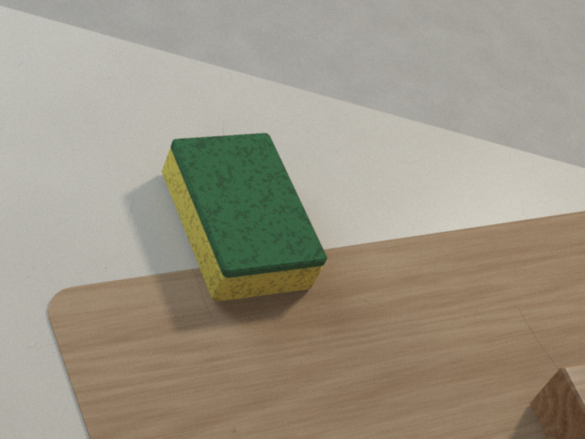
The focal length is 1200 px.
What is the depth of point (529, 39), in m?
2.059
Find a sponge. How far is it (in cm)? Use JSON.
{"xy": [242, 216], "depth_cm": 60.1}
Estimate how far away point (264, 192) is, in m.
0.617
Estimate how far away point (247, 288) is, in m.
0.594
